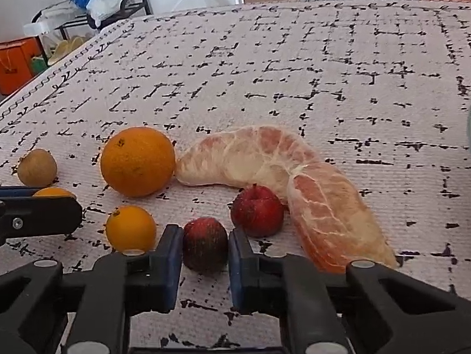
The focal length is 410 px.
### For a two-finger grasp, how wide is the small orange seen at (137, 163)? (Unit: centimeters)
I'd estimate 4 cm.

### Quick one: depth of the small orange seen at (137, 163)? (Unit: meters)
0.22 m or so.

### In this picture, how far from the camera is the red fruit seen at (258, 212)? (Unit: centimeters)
Roughly 18 cm from the viewpoint.

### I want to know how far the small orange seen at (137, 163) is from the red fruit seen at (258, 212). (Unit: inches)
roughly 3 in

